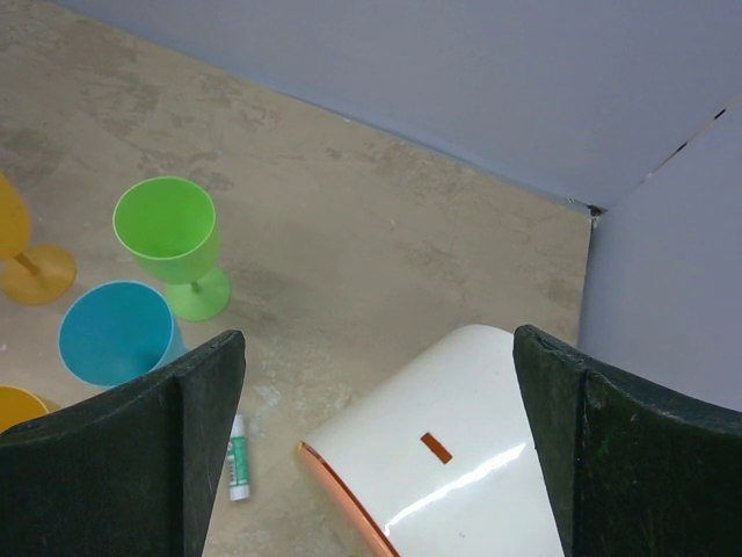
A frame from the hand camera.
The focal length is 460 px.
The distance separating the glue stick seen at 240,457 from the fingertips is 37.5 cm.
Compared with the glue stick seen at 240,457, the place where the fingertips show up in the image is higher.
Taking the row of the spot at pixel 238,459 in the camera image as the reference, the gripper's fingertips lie above it.
